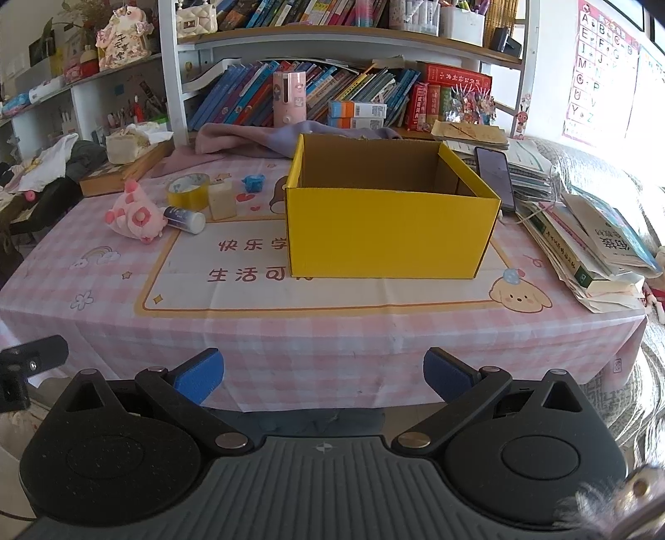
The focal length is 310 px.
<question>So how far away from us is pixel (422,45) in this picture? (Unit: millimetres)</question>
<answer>662 mm</answer>
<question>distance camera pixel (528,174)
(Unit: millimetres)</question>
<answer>565 mm</answer>
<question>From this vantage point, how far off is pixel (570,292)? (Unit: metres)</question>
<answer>0.364 m</answer>
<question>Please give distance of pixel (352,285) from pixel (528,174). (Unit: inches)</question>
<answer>21.0 in</answer>
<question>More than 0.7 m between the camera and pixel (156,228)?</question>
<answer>No</answer>
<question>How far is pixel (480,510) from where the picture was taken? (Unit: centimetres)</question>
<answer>3.6 cm</answer>
